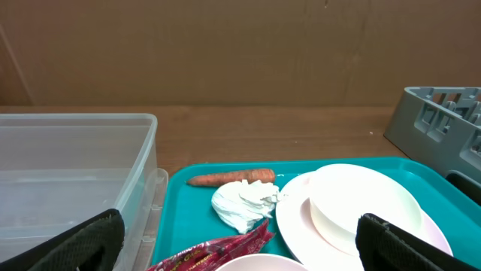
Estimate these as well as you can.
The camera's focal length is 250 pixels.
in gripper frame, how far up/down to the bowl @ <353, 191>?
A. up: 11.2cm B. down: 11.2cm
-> B.
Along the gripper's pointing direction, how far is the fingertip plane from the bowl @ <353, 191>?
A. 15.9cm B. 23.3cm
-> A.
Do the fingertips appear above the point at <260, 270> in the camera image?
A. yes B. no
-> A.
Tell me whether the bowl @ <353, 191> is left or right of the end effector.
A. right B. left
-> A.
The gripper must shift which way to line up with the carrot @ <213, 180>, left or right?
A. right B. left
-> B.
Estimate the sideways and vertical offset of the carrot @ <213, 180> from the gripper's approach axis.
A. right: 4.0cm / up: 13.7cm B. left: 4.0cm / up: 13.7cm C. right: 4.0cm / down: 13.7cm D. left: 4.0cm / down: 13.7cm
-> D.
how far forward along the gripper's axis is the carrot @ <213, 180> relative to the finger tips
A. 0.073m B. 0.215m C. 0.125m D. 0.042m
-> B.
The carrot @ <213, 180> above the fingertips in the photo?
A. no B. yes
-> B.
